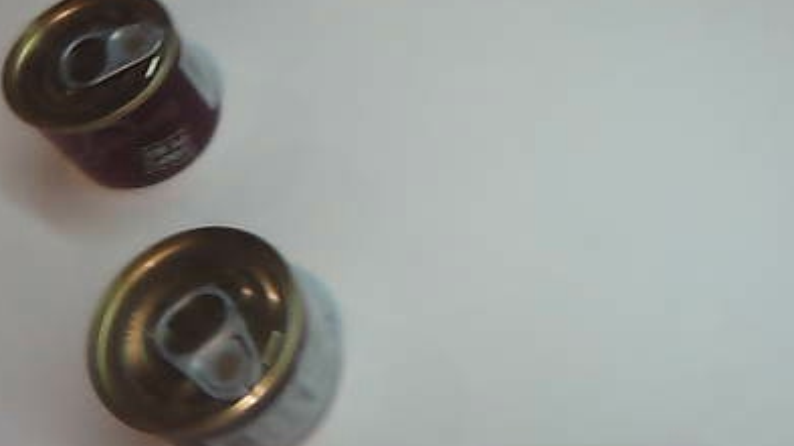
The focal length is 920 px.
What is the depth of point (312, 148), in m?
0.30
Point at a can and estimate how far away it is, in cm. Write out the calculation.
Pixel: (100, 71)
Edge pixels: (43, 14), (191, 162)
Apparent span = sqrt((191 - 43)**2 + (162 - 14)**2) = 209 px
Actual span ~ 6.6 cm
Depth = focal length * actual span / apparent span = 920 * 6.6 / 209 = 29.1 cm
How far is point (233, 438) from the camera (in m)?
0.22
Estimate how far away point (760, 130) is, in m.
0.27
